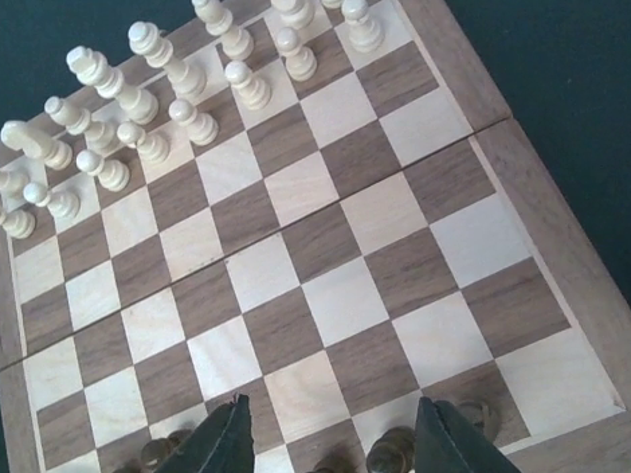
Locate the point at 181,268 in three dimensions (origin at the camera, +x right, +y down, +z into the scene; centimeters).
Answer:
(-6.5, 1.5, 25.6)

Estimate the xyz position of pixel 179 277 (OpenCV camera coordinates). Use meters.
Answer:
(-0.066, 0.020, 0.255)

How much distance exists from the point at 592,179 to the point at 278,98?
0.151 meters

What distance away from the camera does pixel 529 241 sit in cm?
20.6

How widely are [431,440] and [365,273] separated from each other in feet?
0.478

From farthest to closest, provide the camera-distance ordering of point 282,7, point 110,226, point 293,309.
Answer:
point 110,226 → point 282,7 → point 293,309

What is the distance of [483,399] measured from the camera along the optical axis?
0.644ft

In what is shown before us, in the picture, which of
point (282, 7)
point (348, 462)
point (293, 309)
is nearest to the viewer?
point (348, 462)

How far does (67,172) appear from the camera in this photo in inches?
11.78

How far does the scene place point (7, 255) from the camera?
297 millimetres

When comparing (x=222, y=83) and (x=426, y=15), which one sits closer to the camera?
(x=426, y=15)

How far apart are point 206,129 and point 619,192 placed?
19.3 centimetres

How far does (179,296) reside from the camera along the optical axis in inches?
9.92

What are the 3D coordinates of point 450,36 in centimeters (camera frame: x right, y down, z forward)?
(6.2, -9.1, 24.1)

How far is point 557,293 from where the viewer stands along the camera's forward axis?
197 millimetres

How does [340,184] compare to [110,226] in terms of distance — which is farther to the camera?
[110,226]

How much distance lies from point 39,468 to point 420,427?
237 mm

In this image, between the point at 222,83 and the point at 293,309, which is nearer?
the point at 293,309

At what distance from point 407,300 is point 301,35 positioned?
14.7 centimetres

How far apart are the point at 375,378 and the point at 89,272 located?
16.0 cm

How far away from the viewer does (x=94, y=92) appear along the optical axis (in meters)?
0.310

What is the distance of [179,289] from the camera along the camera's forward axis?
0.829ft

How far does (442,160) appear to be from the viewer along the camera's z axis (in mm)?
226
